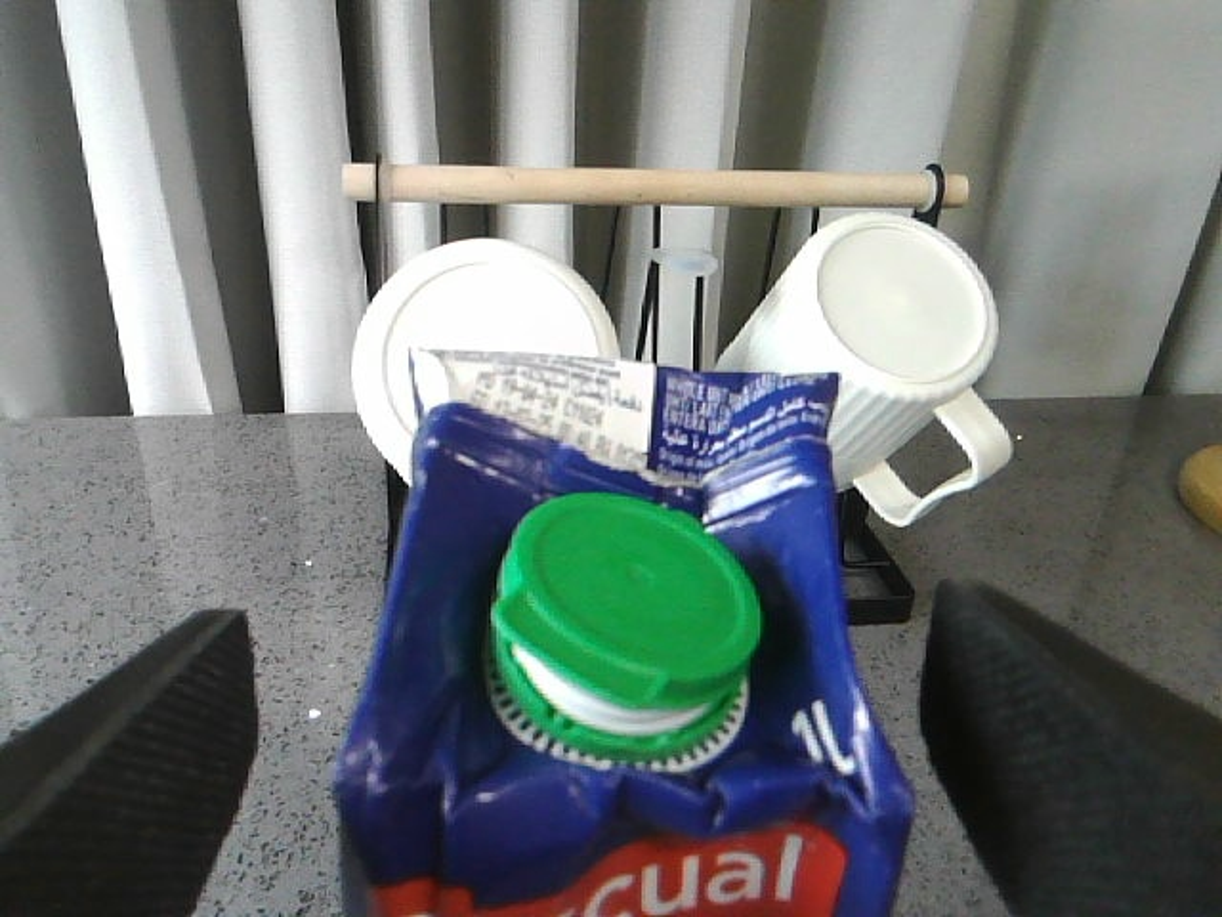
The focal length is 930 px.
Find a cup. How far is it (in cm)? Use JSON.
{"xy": [881, 304], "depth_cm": 32.4}
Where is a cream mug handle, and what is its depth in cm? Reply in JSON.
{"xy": [965, 415], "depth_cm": 32.1}
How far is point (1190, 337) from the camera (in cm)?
60.8
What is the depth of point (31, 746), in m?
0.072
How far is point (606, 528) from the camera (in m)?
0.114
